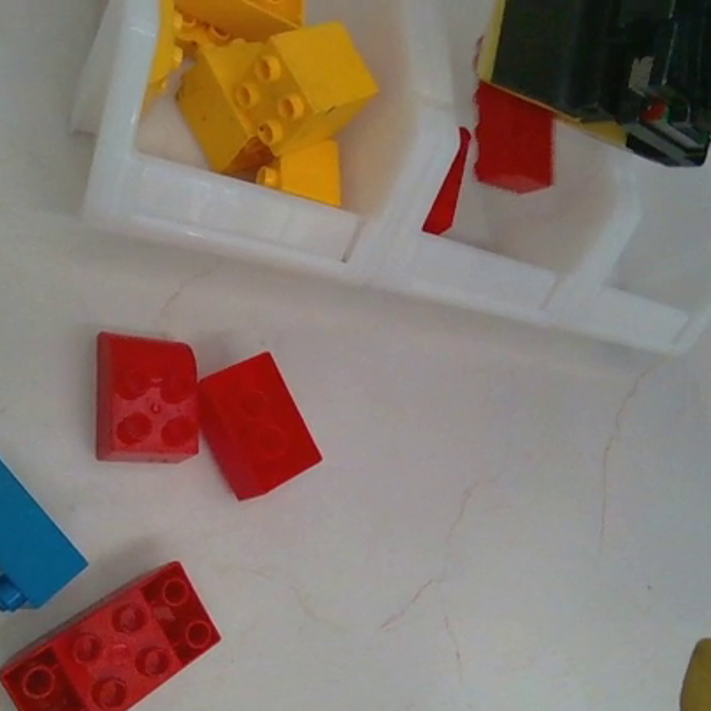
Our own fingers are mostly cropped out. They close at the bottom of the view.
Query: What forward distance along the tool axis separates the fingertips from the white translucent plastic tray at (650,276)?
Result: 0.362 metres
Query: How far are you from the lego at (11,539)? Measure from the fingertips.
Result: 0.137 metres
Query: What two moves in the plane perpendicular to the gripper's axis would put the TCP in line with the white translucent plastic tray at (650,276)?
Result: 0.200 metres right, 0.034 metres down
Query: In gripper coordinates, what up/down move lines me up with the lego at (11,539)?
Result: 0.043 metres down
